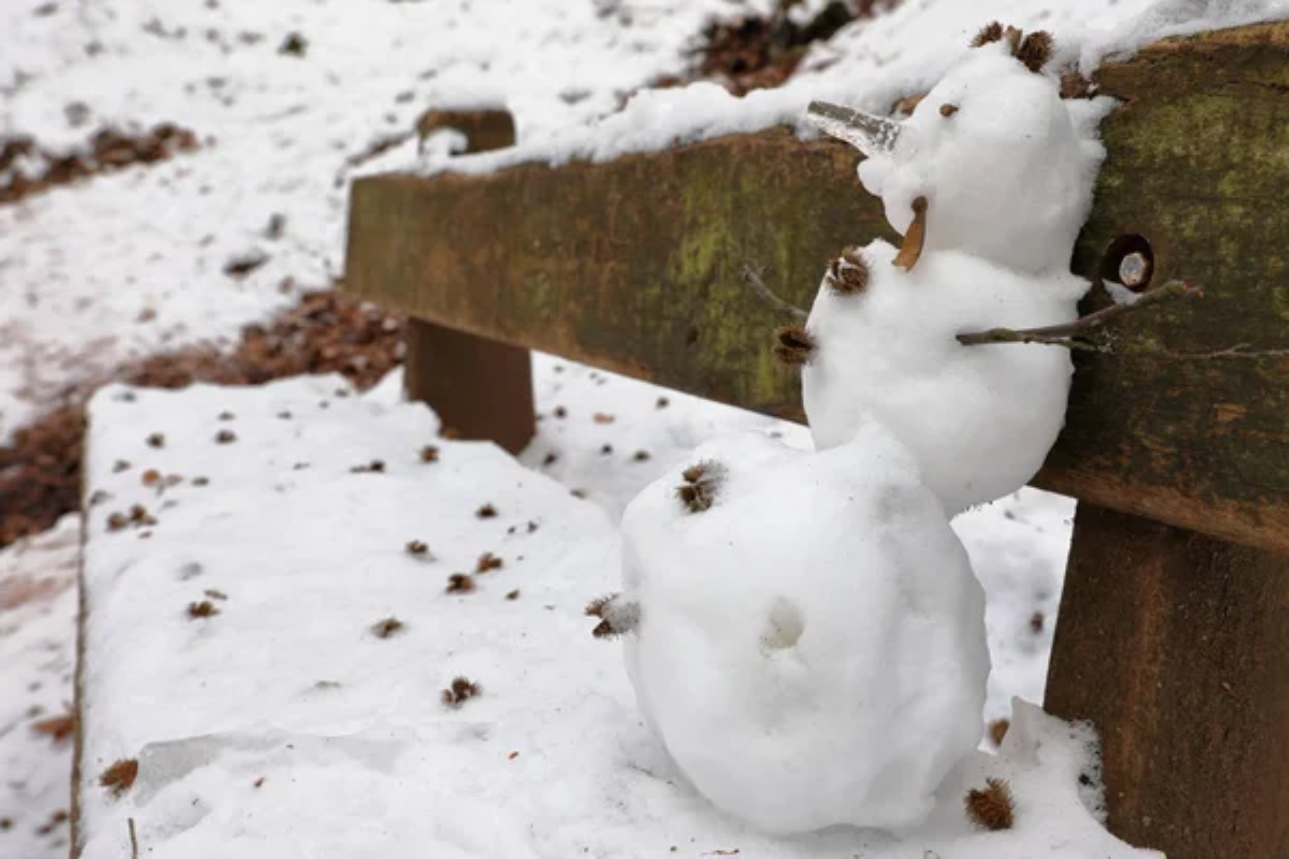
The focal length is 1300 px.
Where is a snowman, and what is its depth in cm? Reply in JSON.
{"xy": [858, 525], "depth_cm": 65.3}
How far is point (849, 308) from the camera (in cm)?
68.8
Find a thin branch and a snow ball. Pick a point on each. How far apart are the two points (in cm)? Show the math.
Thin branch: pixel (1083, 323), depth ≈ 64.0 cm
Snow ball: pixel (804, 632), depth ≈ 64.1 cm
Difference across the image ≈ 20.5 cm
Depth difference = 64.1 - 64.0 = 0.1 cm
Total distance = sqrt(difference across the image^2 + depth difference^2) = sqrt(20.5^2 + 0.1^2) = 20.5 cm
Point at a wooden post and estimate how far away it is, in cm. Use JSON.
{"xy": [473, 359], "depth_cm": 193.3}
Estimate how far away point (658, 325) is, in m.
1.069
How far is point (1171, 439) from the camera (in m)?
0.679
